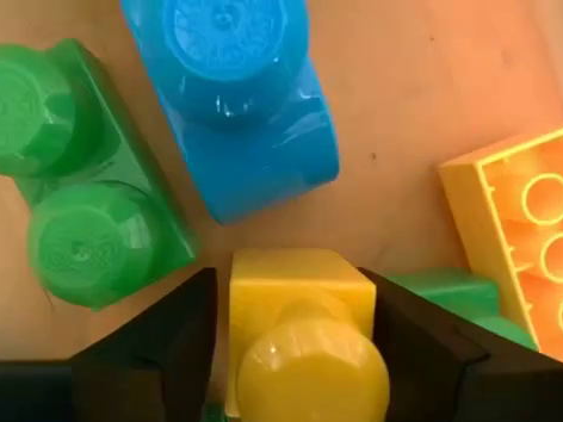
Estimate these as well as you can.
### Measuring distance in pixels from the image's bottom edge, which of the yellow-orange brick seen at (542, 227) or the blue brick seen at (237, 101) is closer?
the yellow-orange brick

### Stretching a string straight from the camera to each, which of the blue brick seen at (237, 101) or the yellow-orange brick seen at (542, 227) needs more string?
the yellow-orange brick

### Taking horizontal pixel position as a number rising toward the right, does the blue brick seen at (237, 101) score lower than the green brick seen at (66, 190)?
no

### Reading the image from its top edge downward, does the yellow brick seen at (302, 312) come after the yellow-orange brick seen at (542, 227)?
yes

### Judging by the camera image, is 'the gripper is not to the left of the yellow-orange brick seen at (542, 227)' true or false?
false

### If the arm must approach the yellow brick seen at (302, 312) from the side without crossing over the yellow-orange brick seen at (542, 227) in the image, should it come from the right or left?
left

